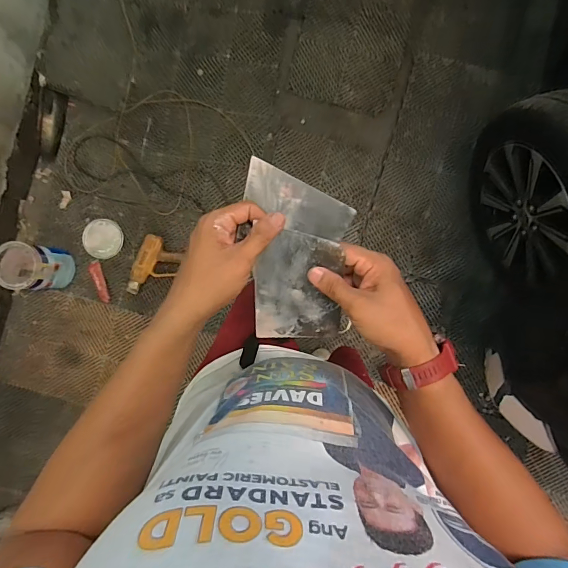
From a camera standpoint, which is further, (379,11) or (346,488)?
(379,11)

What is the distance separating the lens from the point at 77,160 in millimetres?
1561

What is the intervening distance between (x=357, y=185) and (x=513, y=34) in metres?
0.776

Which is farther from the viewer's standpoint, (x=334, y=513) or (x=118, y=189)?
(x=118, y=189)

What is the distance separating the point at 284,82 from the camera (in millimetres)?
1507

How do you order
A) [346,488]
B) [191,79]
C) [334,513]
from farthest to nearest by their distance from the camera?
[191,79] → [346,488] → [334,513]

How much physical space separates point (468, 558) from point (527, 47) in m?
1.697

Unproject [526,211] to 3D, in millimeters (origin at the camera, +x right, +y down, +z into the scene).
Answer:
(712, -212, 1086)

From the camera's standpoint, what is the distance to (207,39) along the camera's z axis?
1.536 metres

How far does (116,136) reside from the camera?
5.039ft

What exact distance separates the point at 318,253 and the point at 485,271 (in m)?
1.184

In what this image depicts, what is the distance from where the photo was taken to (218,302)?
0.378 meters

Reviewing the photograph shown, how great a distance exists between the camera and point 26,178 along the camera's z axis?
171.8cm

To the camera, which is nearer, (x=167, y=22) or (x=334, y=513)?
(x=334, y=513)

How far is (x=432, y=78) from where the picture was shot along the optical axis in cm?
140.6

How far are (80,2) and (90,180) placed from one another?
0.703 meters

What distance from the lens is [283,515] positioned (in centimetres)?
24.2

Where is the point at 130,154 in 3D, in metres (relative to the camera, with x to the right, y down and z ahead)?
(-0.591, -0.501, 1.516)

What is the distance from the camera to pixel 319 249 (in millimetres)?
400

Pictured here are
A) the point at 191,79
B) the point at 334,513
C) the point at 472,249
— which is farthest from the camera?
the point at 191,79

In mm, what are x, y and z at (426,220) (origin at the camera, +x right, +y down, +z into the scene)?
(541, -240, 1429)

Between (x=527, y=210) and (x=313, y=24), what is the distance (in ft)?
3.489

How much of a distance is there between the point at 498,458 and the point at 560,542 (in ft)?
0.259
